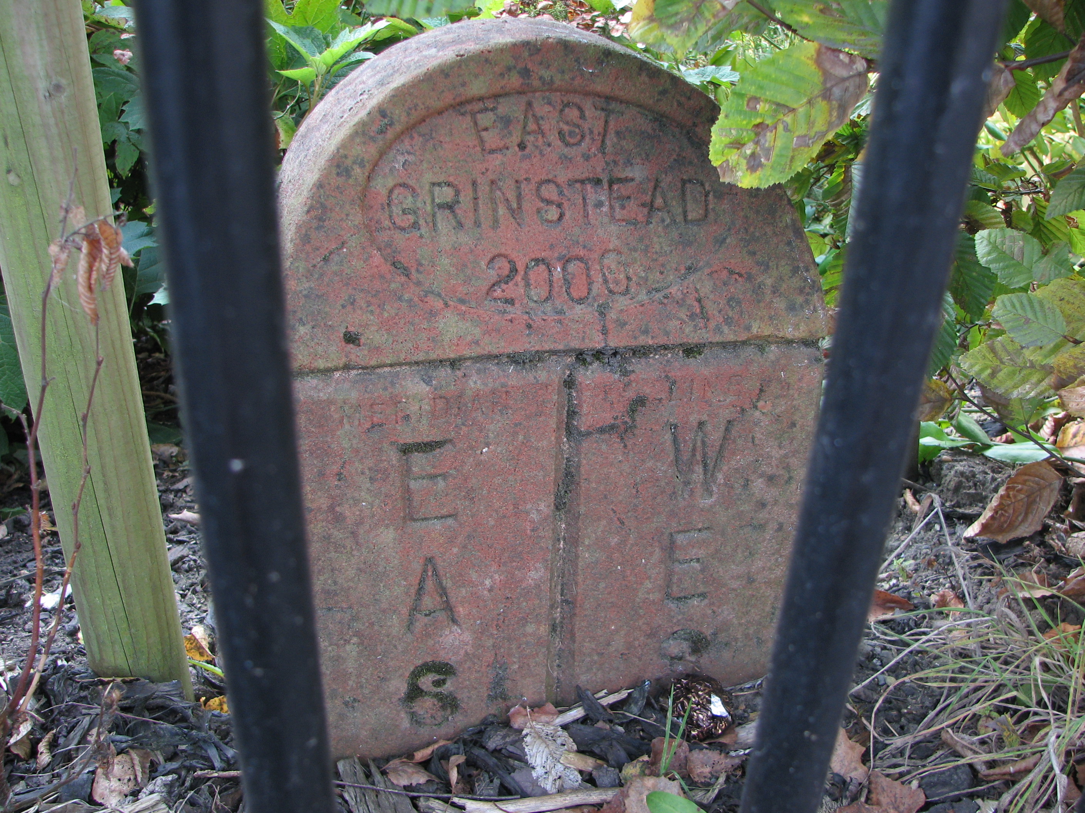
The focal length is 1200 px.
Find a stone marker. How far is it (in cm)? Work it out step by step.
Location: (536, 383)
Endpoints: (520, 20), (547, 697)
Apparent size = √((547 - 520)² + (697 - 20)²) = 678 px
Real size ≈ 34.5 cm
Depth = focal length · real size / apparent size = 1200 · 34.5 / 678 = 61.1 cm
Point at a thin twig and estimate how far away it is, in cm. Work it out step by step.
Location: (429, 795)
Endpoints: (335, 782), (522, 797)
Apparent size = √((522 - 335)² + (797 - 782)²) = 188 px
Real size ≈ 9.8 cm
Depth = focal length · real size / apparent size = 1200 · 9.8 / 188 = 62.6 cm
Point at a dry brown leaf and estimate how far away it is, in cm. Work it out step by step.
Location: (1019, 504)
Endpoints: (964, 538), (1057, 472)
Apparent size = √((1057 - 964)² + (538 - 472)²) = 114 px
Real size ≈ 7.4 cm
Depth = focal length · real size / apparent size = 1200 · 7.4 / 114 = 77.9 cm
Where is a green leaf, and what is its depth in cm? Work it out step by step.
Location: (785, 113)
Endpoints: (719, 171), (852, 54)
Apparent size = √((852 - 719)² + (171 - 54)²) = 177 px
Real size ≈ 8.0 cm
Depth = focal length · real size / apparent size = 1200 · 8.0 / 177 = 54.2 cm
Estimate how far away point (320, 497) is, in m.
0.587
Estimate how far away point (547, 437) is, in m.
0.616
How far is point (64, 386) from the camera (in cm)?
58.4
